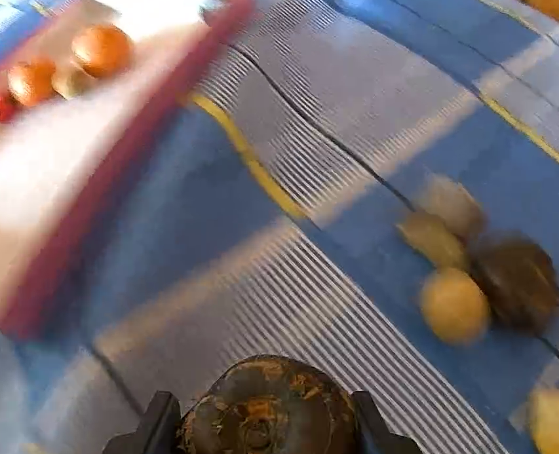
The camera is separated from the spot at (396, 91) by 0.235 m.
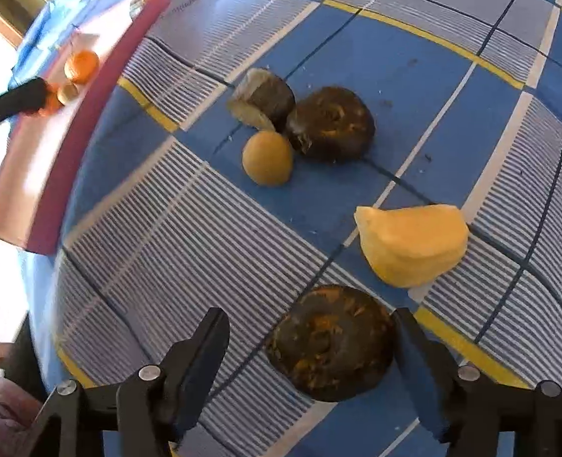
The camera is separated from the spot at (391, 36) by 0.166 m.
